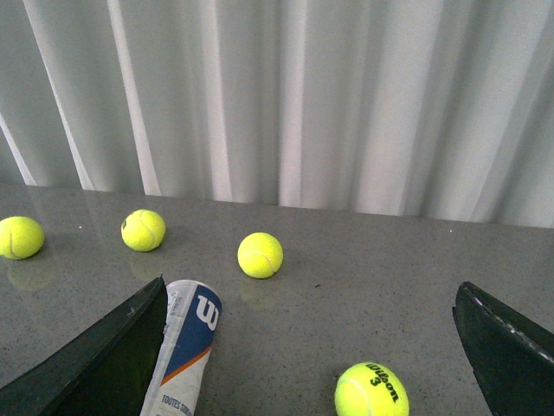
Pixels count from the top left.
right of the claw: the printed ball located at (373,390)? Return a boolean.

true

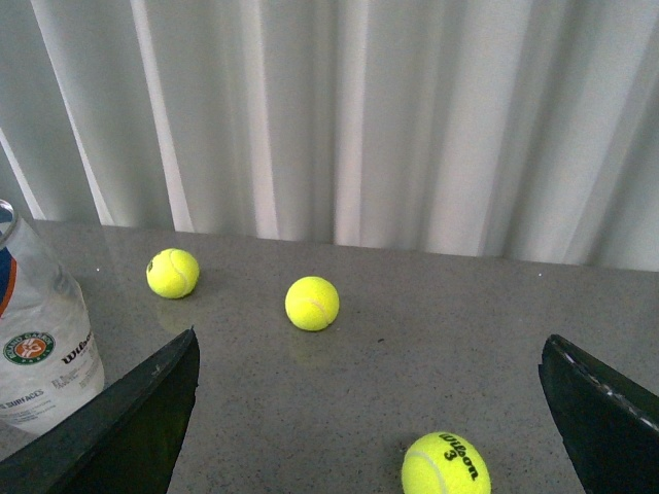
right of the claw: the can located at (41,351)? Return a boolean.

false

